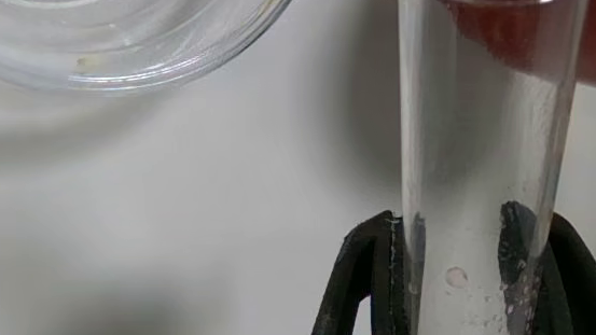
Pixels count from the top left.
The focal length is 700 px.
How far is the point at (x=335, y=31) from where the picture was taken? 20.1 centimeters
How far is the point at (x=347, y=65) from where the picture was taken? 20.6 centimeters
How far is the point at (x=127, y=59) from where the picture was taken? 17.5 centimeters
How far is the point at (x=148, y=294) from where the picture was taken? 19.4 centimeters
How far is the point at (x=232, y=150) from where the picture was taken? 19.5 centimeters
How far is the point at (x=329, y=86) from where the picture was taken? 20.6 centimeters
